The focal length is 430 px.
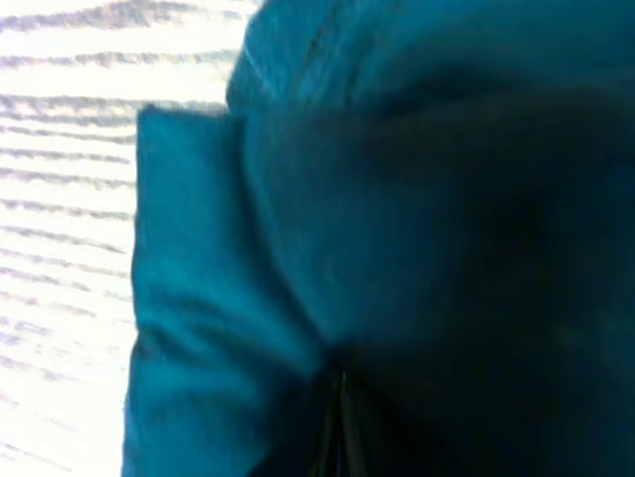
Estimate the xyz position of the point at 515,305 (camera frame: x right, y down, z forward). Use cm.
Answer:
(4.6, 1.6, 9.8)

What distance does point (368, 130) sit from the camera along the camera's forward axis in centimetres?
10.3

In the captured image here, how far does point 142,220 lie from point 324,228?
52 millimetres

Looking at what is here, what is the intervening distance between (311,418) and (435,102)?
0.072m

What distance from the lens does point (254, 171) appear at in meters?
0.111

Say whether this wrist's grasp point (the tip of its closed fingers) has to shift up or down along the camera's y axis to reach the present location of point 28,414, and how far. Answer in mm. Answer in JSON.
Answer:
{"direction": "down", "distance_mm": 24}

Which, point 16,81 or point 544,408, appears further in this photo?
point 16,81

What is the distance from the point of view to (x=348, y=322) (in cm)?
10.7

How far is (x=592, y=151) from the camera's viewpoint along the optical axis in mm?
88

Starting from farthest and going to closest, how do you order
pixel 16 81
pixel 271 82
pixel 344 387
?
pixel 16 81, pixel 271 82, pixel 344 387

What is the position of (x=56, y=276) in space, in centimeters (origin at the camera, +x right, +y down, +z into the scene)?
(-8.0, 1.2, 13.4)

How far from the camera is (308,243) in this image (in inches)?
4.28

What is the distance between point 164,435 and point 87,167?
0.261 ft

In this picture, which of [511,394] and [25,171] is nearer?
[511,394]

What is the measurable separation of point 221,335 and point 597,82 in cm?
10.6

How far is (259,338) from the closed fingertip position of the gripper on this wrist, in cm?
2.8

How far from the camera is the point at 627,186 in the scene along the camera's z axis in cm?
8.8

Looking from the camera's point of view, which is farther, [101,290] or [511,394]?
[101,290]

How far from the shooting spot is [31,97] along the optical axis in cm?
12.7

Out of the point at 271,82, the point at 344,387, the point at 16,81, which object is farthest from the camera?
the point at 16,81

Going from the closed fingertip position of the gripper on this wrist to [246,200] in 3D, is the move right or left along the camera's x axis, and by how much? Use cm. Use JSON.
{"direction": "left", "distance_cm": 2.3}

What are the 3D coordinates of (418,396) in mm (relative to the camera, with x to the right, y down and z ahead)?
(25, 39, 105)

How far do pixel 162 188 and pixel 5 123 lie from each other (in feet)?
0.185

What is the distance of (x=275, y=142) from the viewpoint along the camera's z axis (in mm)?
110

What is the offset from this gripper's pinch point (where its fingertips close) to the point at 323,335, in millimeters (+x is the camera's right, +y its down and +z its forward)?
(-3, -10, 15)

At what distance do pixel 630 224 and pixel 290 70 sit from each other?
85 mm

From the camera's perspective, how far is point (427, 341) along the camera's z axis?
10.3cm
